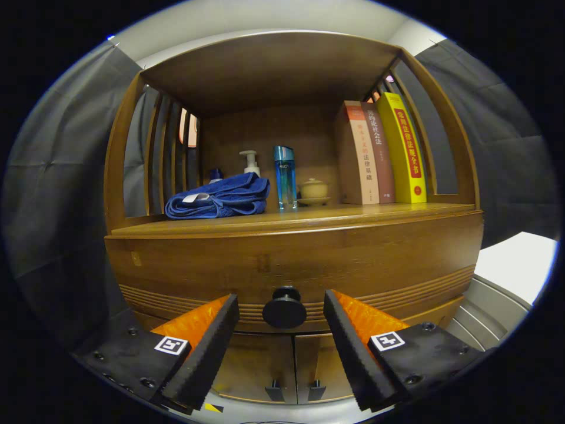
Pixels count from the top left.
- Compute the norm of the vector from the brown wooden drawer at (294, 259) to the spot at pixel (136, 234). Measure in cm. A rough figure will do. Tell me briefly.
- 22 cm
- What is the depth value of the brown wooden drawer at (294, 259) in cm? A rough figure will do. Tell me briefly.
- 20 cm or so.
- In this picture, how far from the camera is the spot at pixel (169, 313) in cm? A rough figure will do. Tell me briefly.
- Roughly 20 cm.
